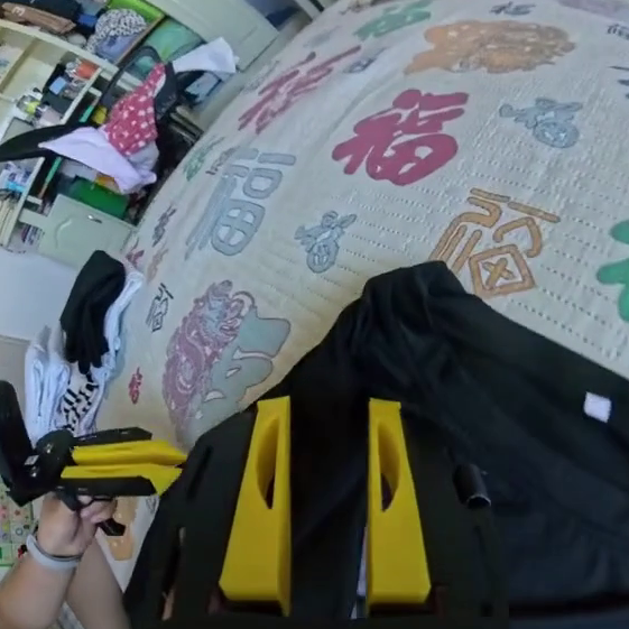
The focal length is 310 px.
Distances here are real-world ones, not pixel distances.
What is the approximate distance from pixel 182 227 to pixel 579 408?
53.5 centimetres

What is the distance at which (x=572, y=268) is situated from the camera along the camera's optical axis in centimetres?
15.0

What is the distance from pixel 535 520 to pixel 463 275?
15.0 cm

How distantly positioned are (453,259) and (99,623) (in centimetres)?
75.6

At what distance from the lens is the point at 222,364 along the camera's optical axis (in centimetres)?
30.1

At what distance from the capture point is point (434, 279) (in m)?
0.19

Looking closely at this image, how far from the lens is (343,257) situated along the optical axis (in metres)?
0.26

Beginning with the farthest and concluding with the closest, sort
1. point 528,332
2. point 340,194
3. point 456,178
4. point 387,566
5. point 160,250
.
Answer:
1. point 160,250
2. point 340,194
3. point 456,178
4. point 528,332
5. point 387,566

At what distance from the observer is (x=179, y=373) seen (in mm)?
346

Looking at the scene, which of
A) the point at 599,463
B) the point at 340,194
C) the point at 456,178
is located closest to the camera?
the point at 599,463

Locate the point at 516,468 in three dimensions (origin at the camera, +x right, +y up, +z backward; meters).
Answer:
(0.102, -0.070, -0.123)

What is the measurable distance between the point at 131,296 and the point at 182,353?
0.800ft

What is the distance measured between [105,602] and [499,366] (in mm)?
707

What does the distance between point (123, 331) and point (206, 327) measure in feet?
0.94

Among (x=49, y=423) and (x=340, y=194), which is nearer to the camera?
(x=340, y=194)

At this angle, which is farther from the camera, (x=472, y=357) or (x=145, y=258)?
(x=145, y=258)

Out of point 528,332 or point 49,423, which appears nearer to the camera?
point 528,332

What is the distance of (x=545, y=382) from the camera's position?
0.433 ft

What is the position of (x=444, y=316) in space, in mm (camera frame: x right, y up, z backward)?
(74, 1, -174)

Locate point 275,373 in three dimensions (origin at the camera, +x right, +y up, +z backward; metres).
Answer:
(-0.033, -0.048, -0.255)

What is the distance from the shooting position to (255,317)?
0.30 metres

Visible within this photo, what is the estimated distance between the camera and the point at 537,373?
0.14 m

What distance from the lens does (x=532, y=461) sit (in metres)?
0.12
